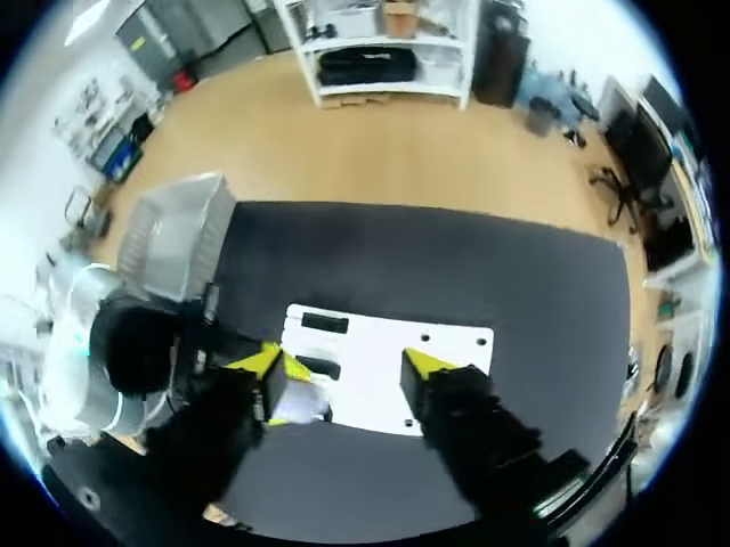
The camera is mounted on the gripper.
1. Point (245, 212) nearer to the lens than point (414, 285)?
A: No B: Yes
A
2. Point (524, 157) nearer to the lens than point (219, 255)?
A: Yes B: No
B
3. Point (447, 283) nearer to the lens than point (277, 243)?
A: No B: Yes
B
4. Could you estimate how far point (367, 269) is from the camera?
A: 16.7 cm B: 74.5 cm C: 35.2 cm
C
